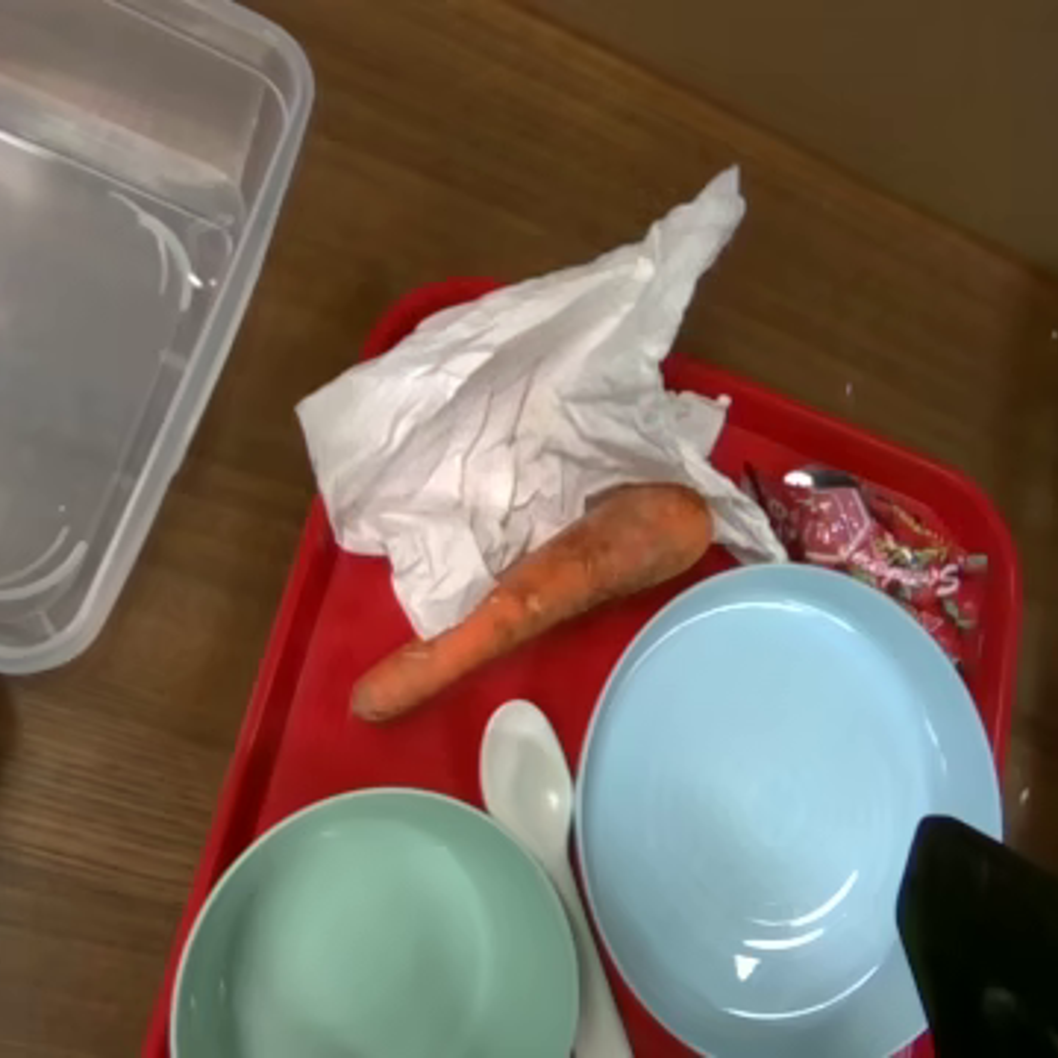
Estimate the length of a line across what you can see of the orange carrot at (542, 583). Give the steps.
Actual span ≈ 13.4 cm
Endpoints: (365, 673), (703, 502)
Apparent span = √((703 − 365)² + (673 − 502)²) = 379 px
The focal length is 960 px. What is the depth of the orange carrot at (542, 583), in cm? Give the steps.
Depth = focal length × actual span / apparent span = 960 × 13.4 / 379 = 33.9 cm
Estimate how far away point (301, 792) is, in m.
0.321
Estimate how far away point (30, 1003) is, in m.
0.289
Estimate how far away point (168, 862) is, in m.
0.307
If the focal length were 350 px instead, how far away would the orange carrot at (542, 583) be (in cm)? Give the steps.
Depth = focal length × actual span / apparent span = 350 × 13.4 / 379 = 12.4 cm
